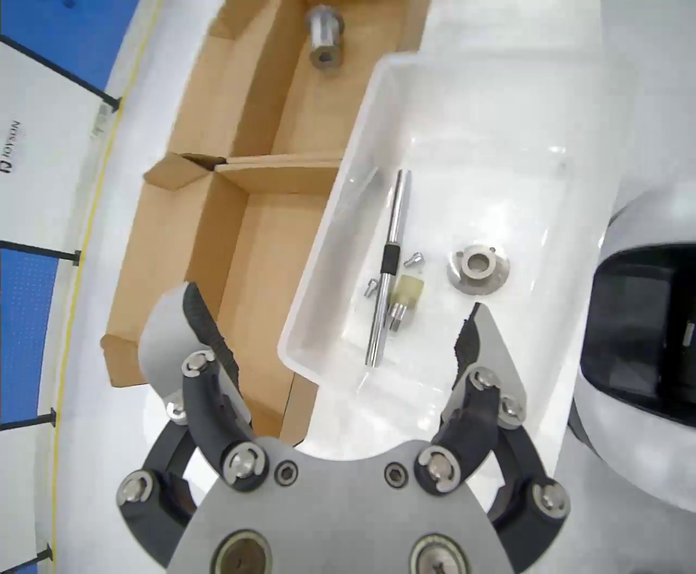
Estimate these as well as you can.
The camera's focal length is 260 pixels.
Between the point at [538, 474] and the point at [567, 215], the one more in the foreground is the point at [538, 474].
Between the point at [88, 408] and the long rod at [389, 267], the one more in the foreground is the long rod at [389, 267].
Between the point at [207, 70] and the cream plug at [407, 291], the one more in the foreground is the cream plug at [407, 291].
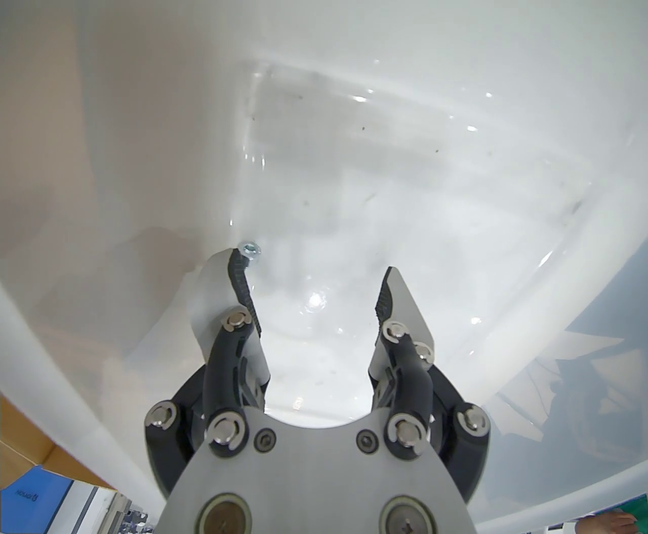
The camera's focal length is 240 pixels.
Between the point at [172, 102] and the small silver nut at [250, 249], the one more in the foreground is the point at [172, 102].
Between the point at [172, 176] and the point at [409, 371], the one more in the foreground is the point at [409, 371].
Between the point at [212, 380] and the point at [367, 205], the one more in the foreground is the point at [212, 380].
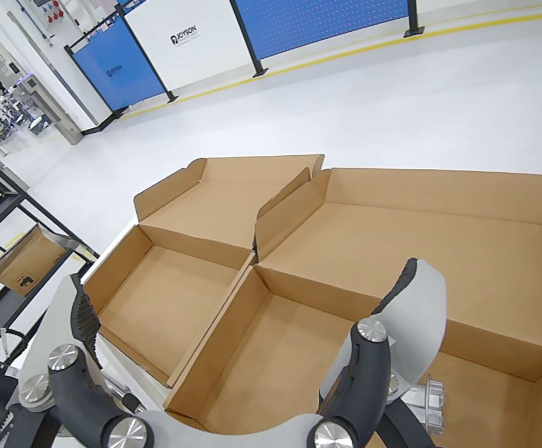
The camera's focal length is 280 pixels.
Between the small pale metal fitting at [431, 405] and the point at [57, 52], the one more in the foreground is the small pale metal fitting at [431, 405].
Between the point at [77, 161] and the point at [128, 383], the one more in the foreground is the point at [128, 383].
Between the point at [296, 371] and the point at [211, 274], the one more in the foreground is the point at [296, 371].
